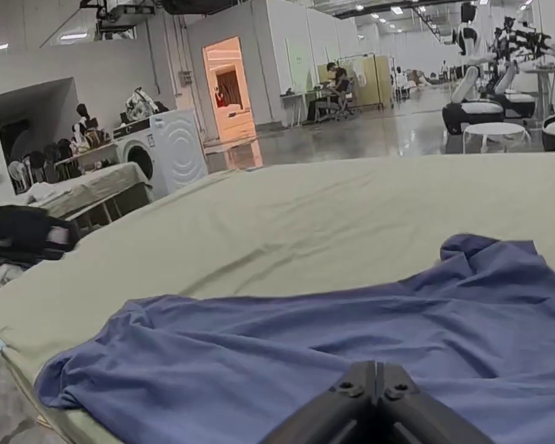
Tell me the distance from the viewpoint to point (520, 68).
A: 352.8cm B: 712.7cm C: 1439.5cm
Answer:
A: 352.8cm
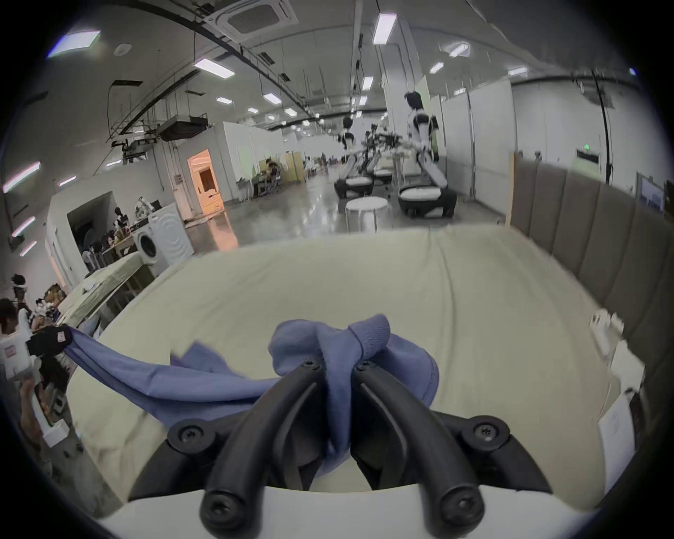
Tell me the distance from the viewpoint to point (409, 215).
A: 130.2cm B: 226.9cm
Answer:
B: 226.9cm
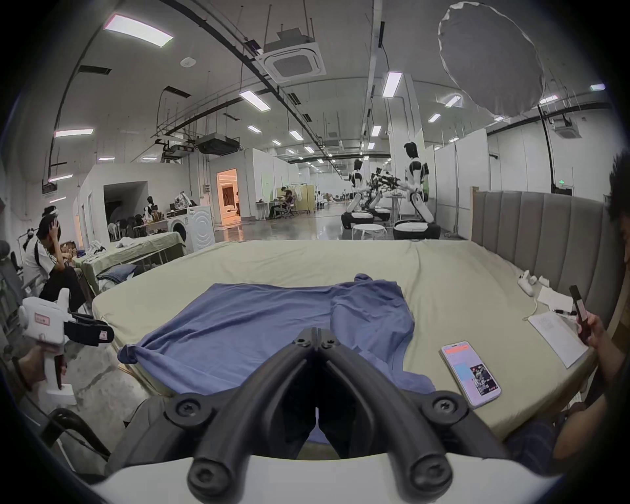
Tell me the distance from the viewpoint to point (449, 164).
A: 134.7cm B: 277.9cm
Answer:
B: 277.9cm
